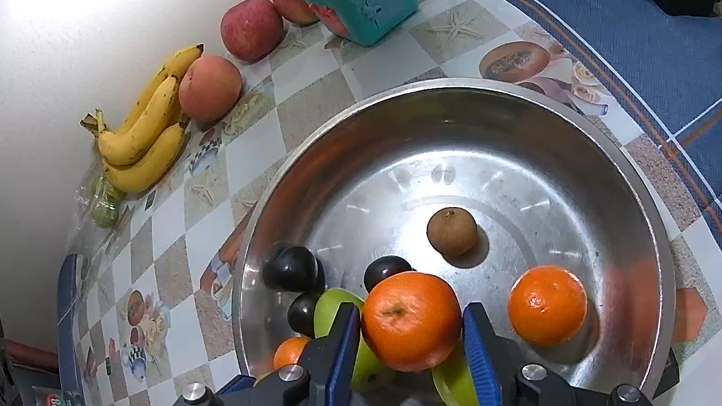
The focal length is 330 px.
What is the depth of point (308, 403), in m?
0.07
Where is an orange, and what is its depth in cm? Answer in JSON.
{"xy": [412, 321], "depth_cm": 11.3}
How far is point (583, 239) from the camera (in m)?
0.15
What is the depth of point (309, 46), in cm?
28.1
